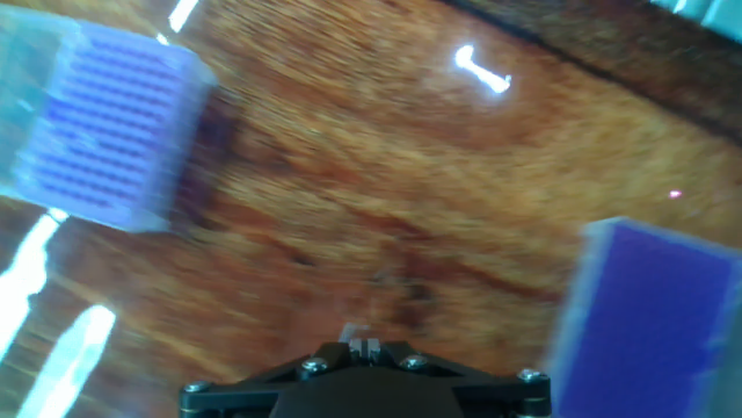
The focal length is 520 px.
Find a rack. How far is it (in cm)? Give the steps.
Position in the image: (107, 131)
Edge pixels: (61, 209), (113, 29)
Span in the image = sqrt((113 - 61)^2 + (209 - 29)^2) = 187 px
Actual span ≈ 12.0 cm
Distance from the camera = focal length * actual span / span in the image = 520 * 12.0 / 187 = 33.4 cm
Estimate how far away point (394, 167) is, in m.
0.370
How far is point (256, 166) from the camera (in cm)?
37.5
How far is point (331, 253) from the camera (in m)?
0.367
